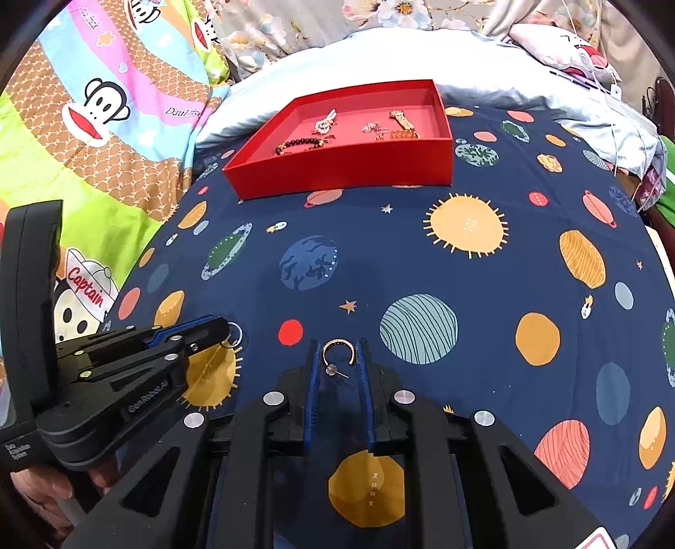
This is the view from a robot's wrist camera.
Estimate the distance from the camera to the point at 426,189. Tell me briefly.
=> Somewhere near 22.0 cm.
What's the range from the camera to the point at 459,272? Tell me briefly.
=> Close to 16.8 cm.
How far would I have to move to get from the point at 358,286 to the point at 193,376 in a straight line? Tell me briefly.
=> Roughly 14.9 cm.
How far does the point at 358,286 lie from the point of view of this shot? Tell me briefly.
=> 18.5 cm or so.
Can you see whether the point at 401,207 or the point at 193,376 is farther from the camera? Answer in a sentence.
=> It would be the point at 401,207.
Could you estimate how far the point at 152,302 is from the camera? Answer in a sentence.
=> The camera is 24.2 cm from the point at 152,302.
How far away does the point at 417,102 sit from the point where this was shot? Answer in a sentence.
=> I'd estimate 33.4 cm.
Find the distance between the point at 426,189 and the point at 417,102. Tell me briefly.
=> approx 23.9 cm
